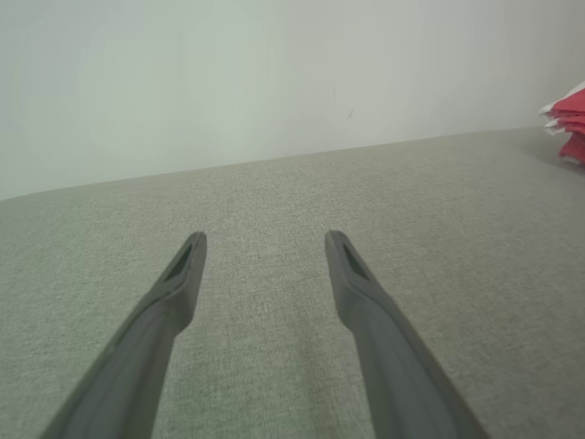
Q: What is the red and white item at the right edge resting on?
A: The flat grey surface.
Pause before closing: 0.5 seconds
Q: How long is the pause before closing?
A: 0.5 seconds
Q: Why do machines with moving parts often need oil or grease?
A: Oil or grease reduces friction and wear between parts that rub together.
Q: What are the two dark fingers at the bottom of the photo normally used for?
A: They are normally used to grip and pick up objects.
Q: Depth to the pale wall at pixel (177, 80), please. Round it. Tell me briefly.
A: The z-distance from the camera to the pale wall at pixel (177, 80) is 46 centimetres.
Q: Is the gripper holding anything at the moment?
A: No, there is nothing between its open fingers.
